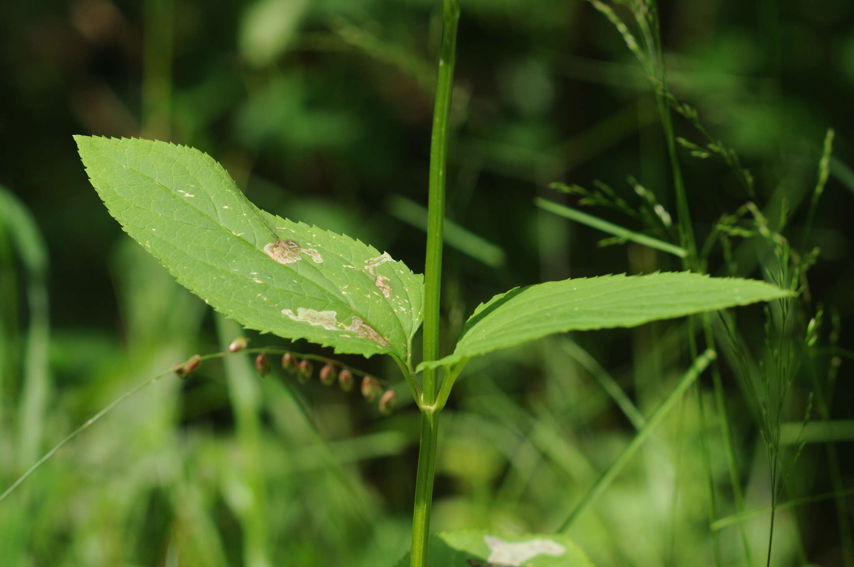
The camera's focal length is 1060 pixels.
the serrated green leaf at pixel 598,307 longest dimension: 8.0 centimetres
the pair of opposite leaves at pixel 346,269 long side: 15.9 centimetres
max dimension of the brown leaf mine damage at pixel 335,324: 2.5 centimetres
